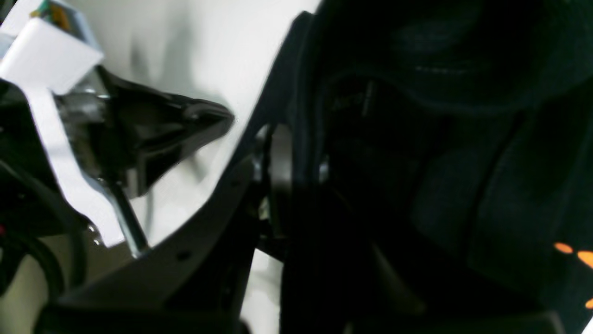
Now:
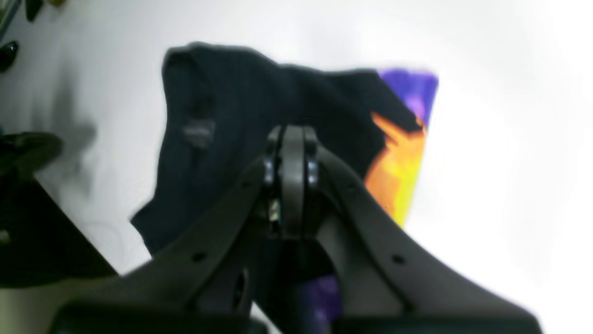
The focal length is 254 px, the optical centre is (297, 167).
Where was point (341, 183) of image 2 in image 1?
on the gripper
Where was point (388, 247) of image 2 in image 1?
on the gripper
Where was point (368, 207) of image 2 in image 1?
on the gripper
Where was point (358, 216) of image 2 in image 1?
on the gripper
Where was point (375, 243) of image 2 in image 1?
on the gripper
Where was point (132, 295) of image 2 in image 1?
on the gripper
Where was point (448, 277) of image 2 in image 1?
on the gripper
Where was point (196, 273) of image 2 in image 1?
on the gripper
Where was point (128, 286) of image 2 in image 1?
on the gripper
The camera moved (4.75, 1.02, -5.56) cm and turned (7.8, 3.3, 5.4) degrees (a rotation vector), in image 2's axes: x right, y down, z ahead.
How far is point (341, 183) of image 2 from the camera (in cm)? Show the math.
In image 1: it moves with the camera, so can't triangulate
Estimated depth: about 8.4 cm
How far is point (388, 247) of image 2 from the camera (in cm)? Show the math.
In image 1: it moves with the camera, so can't triangulate
Estimated depth: about 6.1 cm
